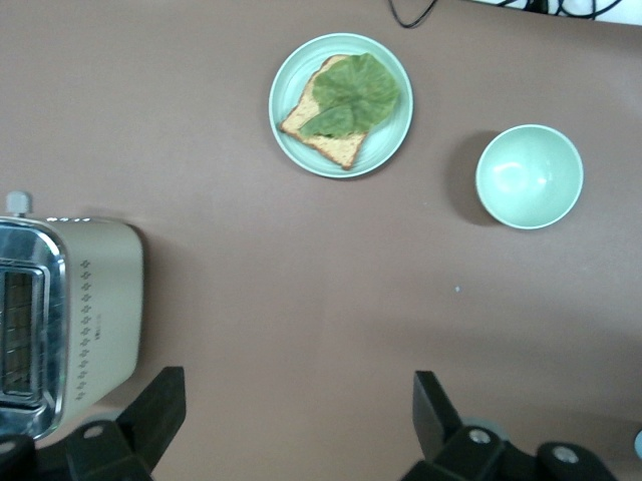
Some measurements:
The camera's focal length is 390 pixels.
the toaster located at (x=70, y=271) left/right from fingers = 27.2cm to the left
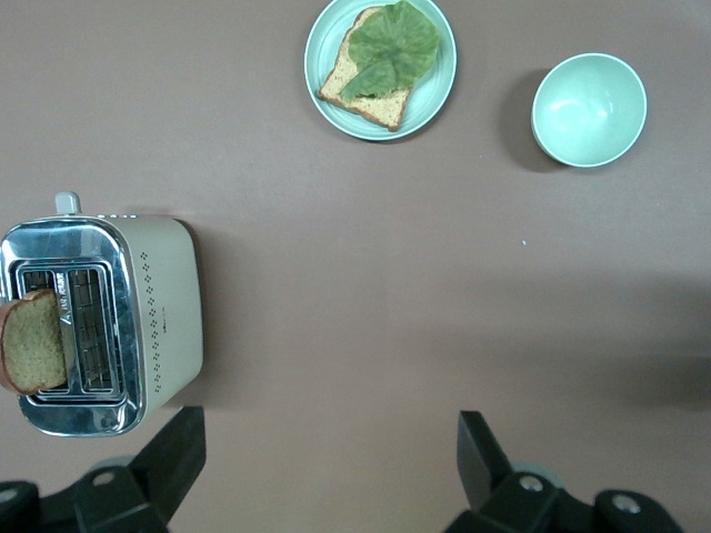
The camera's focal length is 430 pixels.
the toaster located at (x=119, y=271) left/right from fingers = 25.0cm to the left
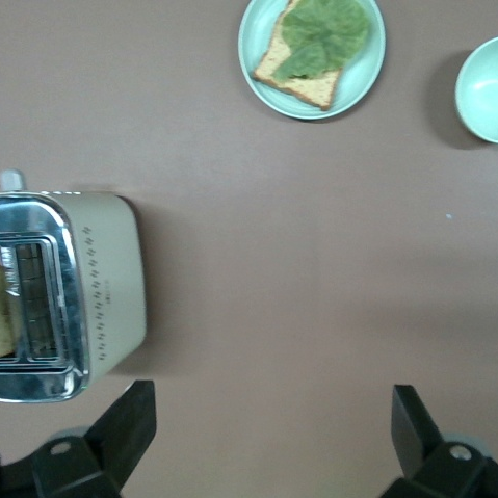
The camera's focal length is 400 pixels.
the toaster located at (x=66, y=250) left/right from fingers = 25.6cm to the left
